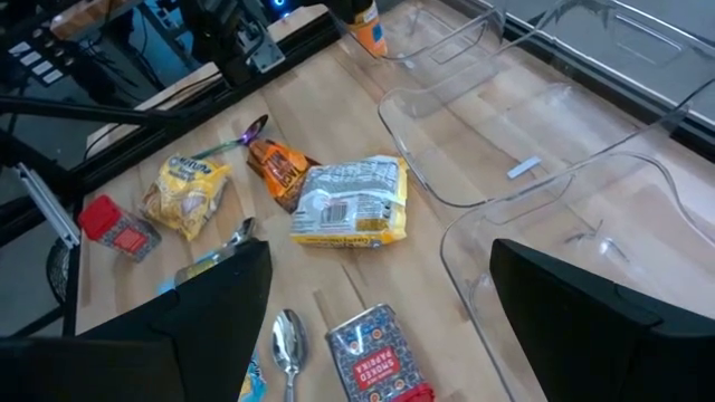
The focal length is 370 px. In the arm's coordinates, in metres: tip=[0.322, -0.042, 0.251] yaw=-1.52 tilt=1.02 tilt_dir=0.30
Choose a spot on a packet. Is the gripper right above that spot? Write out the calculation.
Packet: pixel (349, 216)
Where the gripper would land: (479, 386)
Error right in the picture: about -0.102 m
Error up in the picture: about 0.164 m
Picture right, in the arm's axes = (cos(yaw), sin(yaw)) = (cos(-1.52), sin(-1.52)) = (0.051, -0.999)
Picture up, in the arm's axes = (-sin(yaw), cos(yaw)) = (0.999, 0.051)
Move = error right * picture right + error up * picture up = -0.102 * (0.051, -0.999) + 0.164 * (0.999, 0.051) = (0.159, 0.110) m
New position = tip + move = (0.322, -0.042) + (0.159, 0.110) = (0.481, 0.068) m
Distance to move = sqrt(0.159^2 + 0.110^2) = 0.193 m
Lined up (within 0.02 m)? 0.193 >= 0.02, so no
